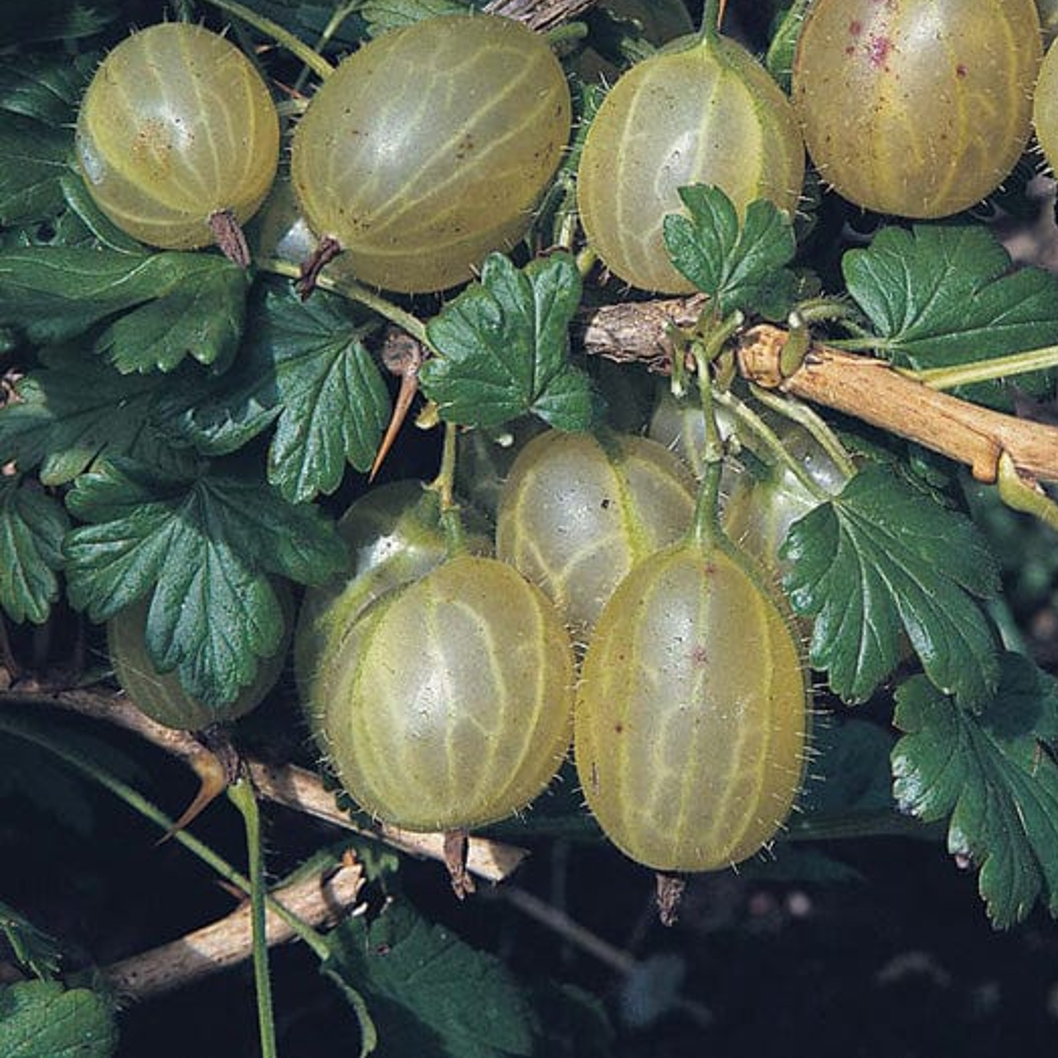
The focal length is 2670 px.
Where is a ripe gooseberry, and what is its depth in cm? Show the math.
Location: (690, 711)
Edge pixels: (686, 868), (698, 533)
Span in pixels = √((698 - 686)² + (868 - 533)²) = 335 px
Physical span ≈ 2.4 cm
Depth = focal length × physical span / span in pixels = 2670 × 2.4 / 335 = 19.1 cm
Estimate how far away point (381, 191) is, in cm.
19.3
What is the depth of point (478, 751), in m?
0.192
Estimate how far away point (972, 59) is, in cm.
19.5
